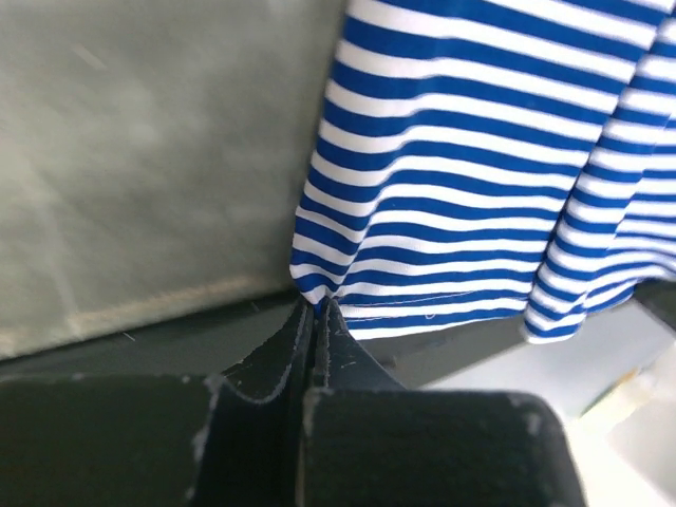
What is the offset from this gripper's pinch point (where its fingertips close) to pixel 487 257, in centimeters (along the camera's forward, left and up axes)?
(0.9, -6.4, 1.7)

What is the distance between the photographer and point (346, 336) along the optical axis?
0.104 meters

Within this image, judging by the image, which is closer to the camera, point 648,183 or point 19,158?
point 19,158

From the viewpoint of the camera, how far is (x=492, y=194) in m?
0.141

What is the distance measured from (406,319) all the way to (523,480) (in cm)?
13.9

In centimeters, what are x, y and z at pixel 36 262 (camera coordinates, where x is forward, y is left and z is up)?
(10.2, 7.5, -0.2)

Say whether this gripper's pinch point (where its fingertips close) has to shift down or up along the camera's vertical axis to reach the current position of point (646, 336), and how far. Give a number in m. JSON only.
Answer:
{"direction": "down", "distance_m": 0.092}

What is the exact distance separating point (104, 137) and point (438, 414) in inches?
3.62

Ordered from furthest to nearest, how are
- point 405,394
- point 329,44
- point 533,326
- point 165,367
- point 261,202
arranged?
point 533,326
point 165,367
point 261,202
point 329,44
point 405,394

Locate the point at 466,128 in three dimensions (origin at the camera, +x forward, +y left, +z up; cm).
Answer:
(12.3, -3.9, 3.8)

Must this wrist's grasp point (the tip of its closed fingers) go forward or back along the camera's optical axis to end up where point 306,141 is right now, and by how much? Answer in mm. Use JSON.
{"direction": "back", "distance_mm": 35}

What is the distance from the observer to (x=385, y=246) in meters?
0.141

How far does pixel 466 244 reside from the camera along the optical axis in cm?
15.1

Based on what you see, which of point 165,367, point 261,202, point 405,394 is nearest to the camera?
point 405,394

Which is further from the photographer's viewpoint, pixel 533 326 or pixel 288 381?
pixel 533 326

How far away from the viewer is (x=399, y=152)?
118mm

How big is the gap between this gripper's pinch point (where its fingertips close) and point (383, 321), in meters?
0.030

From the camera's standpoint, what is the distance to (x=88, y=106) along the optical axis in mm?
85

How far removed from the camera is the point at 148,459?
30mm

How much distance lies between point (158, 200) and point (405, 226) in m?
0.076

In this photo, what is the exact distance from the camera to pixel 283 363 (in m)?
0.086

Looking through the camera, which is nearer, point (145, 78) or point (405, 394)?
point (405, 394)

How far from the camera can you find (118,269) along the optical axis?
0.377ft

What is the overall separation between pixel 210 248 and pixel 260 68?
0.178ft

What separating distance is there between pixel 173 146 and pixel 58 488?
8.4 centimetres

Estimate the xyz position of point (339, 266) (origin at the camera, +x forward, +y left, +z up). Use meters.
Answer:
(0.133, -0.001, -0.003)

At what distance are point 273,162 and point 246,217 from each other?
0.019 metres
